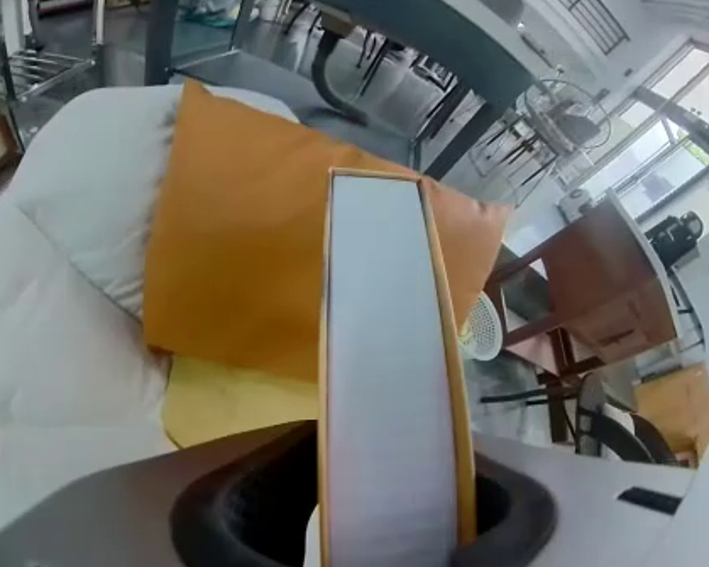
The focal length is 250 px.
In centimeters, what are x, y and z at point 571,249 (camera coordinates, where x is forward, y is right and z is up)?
(78.2, 80.5, 13.4)

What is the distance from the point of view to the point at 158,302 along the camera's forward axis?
305 mm

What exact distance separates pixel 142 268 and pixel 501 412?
128.2 cm

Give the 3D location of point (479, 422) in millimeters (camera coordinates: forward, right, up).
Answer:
(881, 500, -554)

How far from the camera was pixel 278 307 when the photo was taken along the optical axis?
31.5 centimetres

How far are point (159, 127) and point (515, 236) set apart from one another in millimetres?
1471

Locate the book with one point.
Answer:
[388,427]

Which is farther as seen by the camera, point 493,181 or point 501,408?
point 493,181

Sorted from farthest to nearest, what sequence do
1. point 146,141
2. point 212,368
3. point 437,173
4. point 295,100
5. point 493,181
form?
point 493,181 > point 295,100 > point 437,173 > point 212,368 > point 146,141

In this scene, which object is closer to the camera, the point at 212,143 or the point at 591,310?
the point at 212,143

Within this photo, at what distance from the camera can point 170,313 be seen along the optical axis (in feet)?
1.016

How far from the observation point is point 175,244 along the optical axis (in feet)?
0.920

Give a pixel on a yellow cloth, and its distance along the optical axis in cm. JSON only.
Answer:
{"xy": [237, 401], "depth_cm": 36.2}

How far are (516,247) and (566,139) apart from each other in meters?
0.780

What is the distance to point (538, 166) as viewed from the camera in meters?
1.724

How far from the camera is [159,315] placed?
0.312 m

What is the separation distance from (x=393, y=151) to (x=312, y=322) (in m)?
0.566

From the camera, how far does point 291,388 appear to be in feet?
1.303

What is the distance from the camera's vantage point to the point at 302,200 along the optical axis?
0.946 ft
